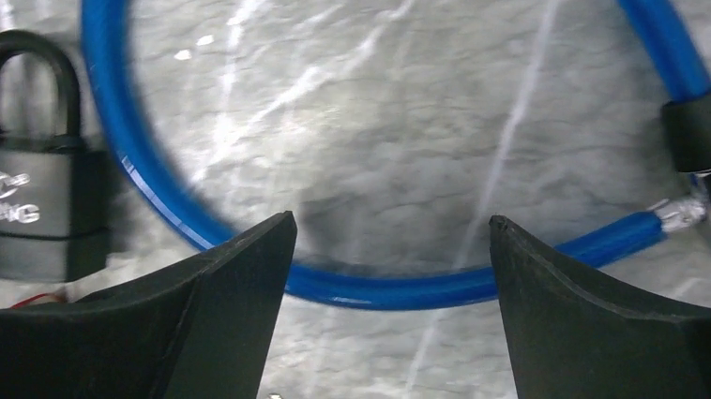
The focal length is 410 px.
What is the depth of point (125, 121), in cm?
15.2
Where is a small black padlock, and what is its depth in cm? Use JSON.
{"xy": [53, 167], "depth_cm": 14.1}
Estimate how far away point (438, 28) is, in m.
0.14
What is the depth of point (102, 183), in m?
0.16
